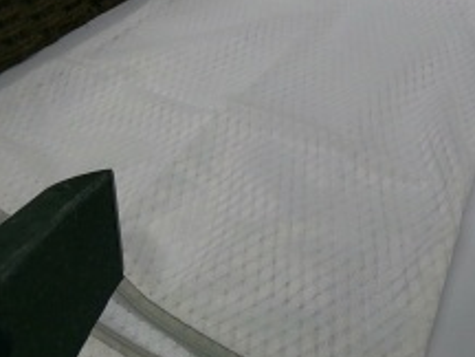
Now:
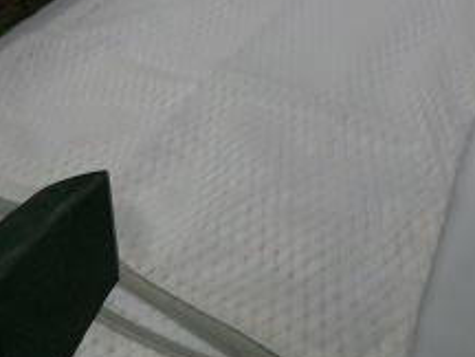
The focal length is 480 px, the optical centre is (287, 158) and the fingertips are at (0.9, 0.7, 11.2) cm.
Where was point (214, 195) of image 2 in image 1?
[227, 225]
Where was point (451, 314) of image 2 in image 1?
[459, 351]
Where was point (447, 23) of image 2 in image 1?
[454, 67]
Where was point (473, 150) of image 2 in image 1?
out of view
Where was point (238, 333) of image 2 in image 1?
out of view
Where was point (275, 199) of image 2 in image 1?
[287, 232]
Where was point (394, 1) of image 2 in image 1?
[403, 43]
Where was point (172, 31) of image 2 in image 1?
[189, 65]
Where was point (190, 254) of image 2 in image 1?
[202, 283]
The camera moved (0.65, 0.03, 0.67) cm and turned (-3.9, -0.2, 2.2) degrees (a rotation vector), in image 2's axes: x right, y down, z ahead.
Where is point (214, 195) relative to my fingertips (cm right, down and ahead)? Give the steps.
In image 1: (227, 225)
Lens distortion: small
With the camera's turn undone = (227, 225) rotated by (3.9, 0.2, -2.2) degrees = (231, 194)
Shift in x = 231 - 214 = 17 px
Pixels from centre = 231 - 287 = -56 px
Depth = (focal length * move right - pixels from centre * move ahead) / shift = (480 * 0.65 - (-56) * 0.67) / 17 = (312 - (-37.52)) / 17 = 349.52 / 17 = 20.6 cm
Right of the camera = (x - centre x) * depth / focal length = (214 - 287) * 20.6 / 480 = -3.1 cm
Down from the camera = (y - centre y) * depth / focal length = (195 - 158) * 20.6 / 480 = 1.6 cm
From the fingertips = (right, down, depth) - fingertips = (-3.1, 1.6, 20.6) - (0.9, 0.7, 11.2) = (-4.0, 0.9, 9.4) cm
Would the fingertips close on that exact spot? no
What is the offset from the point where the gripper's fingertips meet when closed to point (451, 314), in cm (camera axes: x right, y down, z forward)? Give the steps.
In image 1: (459, 351)
Lens distortion: small
With the camera's turn undone = (459, 351) rotated by (3.9, 0.2, -2.2) degrees = (463, 308)
Shift in x = 463 - 451 = 12 px
Pixels from centre = 463 - 287 = 176 px
Depth = (focal length * move right - pixels from centre * move ahead) / shift = (480 * 0.65 - 176 * 0.67) / 12 = (312 - 117.92) / 12 = 194.08 / 12 = 16.2 cm
Right of the camera = (x - centre x) * depth / focal length = (451 - 287) * 16.2 / 480 = 5.5 cm
Down from the camera = (y - centre y) * depth / focal length = (314 - 158) * 16.2 / 480 = 5.3 cm
From the fingertips = (right, down, depth) - fingertips = (5.5, 5.3, 16.2) - (0.9, 0.7, 11.2) = (4.6, 4.6, 5.0) cm
Would the fingertips close on that exact spot? no
